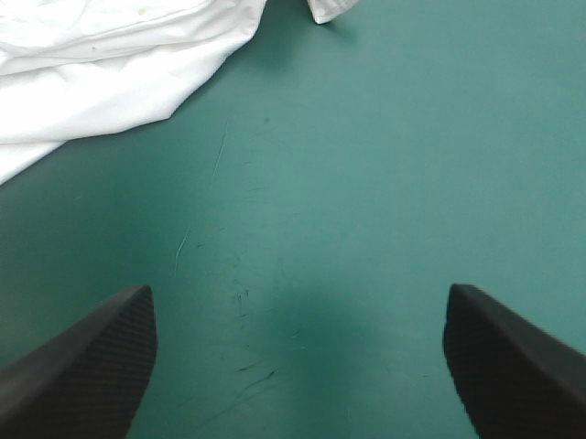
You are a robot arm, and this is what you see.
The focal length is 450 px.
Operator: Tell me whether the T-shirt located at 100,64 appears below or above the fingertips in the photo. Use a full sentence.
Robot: The T-shirt located at 100,64 appears above the fingertips in the photo.
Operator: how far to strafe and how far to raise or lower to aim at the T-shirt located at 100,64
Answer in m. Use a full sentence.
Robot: The planar move that aligns the end effector with the T-shirt located at 100,64 is 0.149 m to the left and 0.046 m up.
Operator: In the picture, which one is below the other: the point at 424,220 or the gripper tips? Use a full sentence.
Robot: The gripper tips appear below the point at 424,220 in the picture.
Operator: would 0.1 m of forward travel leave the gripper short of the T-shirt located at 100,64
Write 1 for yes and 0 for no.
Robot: 1
